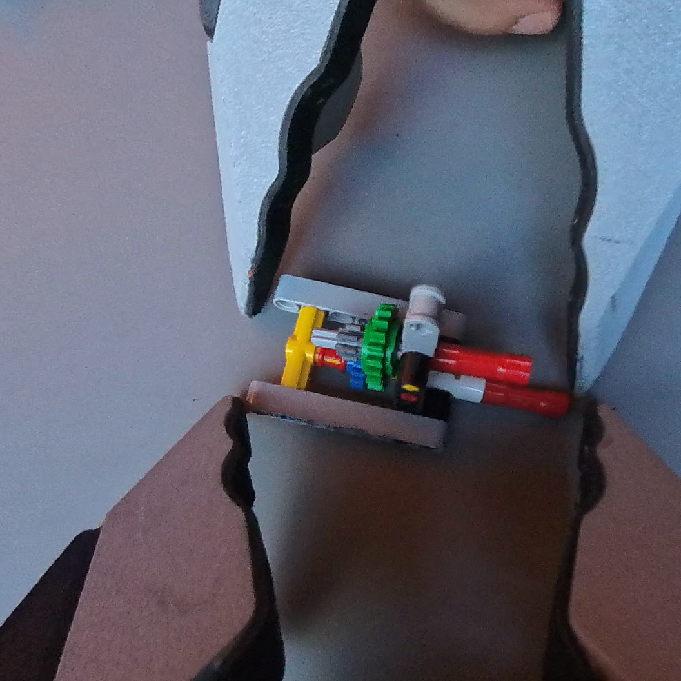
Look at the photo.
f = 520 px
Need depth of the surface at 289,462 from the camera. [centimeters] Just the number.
14.7
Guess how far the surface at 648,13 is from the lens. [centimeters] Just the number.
10.3
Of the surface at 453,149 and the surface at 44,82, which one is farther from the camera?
surface at 44,82
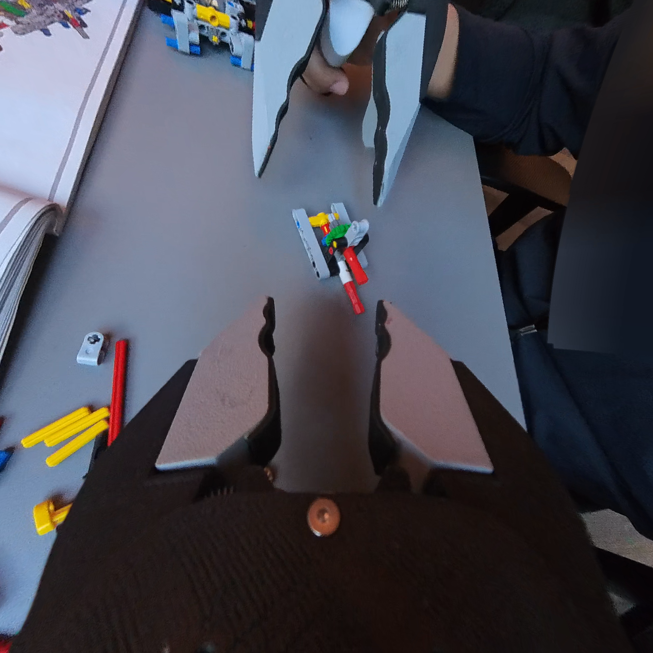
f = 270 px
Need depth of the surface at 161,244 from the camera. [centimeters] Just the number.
16.4
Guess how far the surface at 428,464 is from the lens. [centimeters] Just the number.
6.2
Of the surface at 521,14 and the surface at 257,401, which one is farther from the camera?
surface at 521,14
